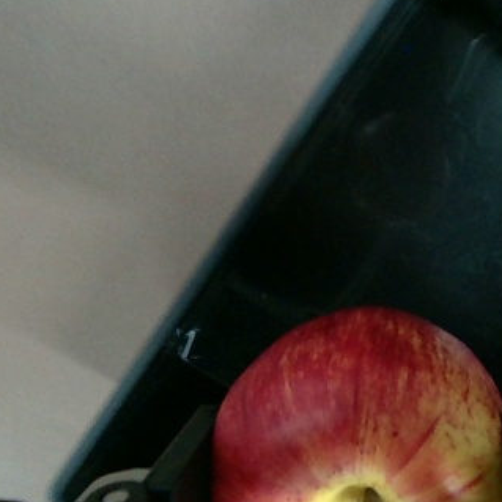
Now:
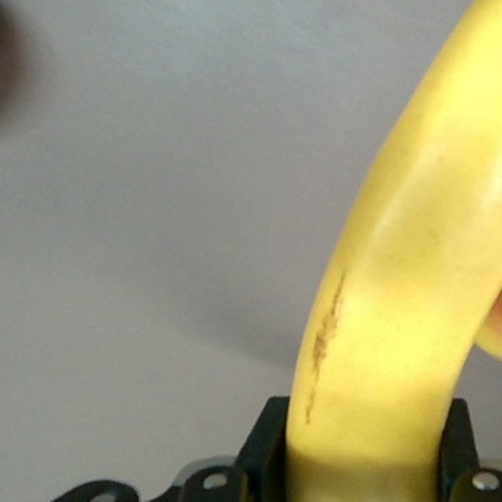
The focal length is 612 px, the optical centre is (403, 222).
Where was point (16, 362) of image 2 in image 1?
out of view
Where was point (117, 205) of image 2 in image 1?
out of view
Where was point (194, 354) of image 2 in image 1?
out of view
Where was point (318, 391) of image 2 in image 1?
moved
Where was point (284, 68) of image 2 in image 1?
out of view
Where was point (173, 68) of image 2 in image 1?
out of view
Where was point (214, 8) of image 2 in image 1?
out of view
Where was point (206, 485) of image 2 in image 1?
on the gripper
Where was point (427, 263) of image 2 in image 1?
out of view
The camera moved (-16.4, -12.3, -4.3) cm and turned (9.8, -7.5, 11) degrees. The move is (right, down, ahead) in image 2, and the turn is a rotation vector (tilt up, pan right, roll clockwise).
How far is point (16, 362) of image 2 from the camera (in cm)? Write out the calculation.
In image 1: out of view, so can't triangulate
Depth by eye ≈ 34.9 cm
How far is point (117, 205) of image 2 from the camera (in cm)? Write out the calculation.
In image 1: out of view, so can't triangulate
Depth by eye ≈ 32.5 cm
